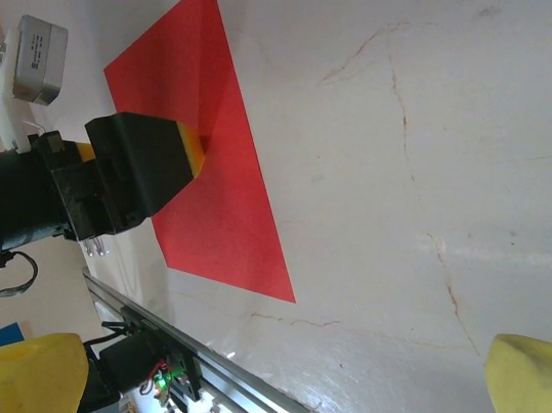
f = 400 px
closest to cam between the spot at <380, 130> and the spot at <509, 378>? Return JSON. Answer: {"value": "spot at <509, 378>"}
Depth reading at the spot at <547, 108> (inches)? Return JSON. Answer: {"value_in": 4.7}
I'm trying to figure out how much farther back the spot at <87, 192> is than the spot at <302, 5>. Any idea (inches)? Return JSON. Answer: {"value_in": 1.9}
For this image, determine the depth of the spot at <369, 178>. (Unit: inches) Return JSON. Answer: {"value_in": 7.0}
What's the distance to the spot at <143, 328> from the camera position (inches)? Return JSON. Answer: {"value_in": 20.6}
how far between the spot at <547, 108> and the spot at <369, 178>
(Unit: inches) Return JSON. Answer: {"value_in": 2.9}
